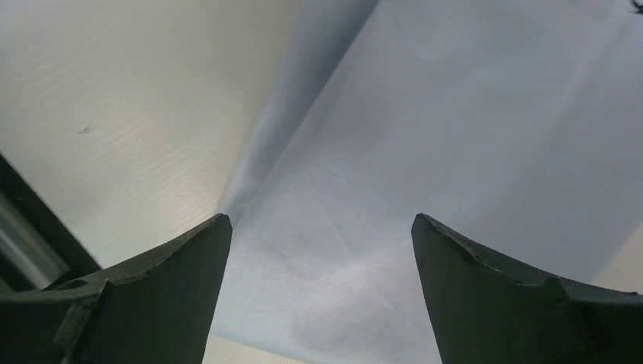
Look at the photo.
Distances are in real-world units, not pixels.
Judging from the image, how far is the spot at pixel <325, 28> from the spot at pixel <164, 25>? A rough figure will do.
4 inches

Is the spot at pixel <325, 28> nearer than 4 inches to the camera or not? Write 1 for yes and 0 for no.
0

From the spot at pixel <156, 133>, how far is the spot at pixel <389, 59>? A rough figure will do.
6 inches

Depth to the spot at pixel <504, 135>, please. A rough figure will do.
9 inches

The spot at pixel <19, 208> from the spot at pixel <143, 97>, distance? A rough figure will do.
4 inches

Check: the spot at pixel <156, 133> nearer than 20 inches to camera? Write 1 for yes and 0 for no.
1

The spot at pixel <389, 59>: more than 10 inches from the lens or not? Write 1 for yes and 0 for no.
0

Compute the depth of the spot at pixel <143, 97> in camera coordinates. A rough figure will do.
8 inches

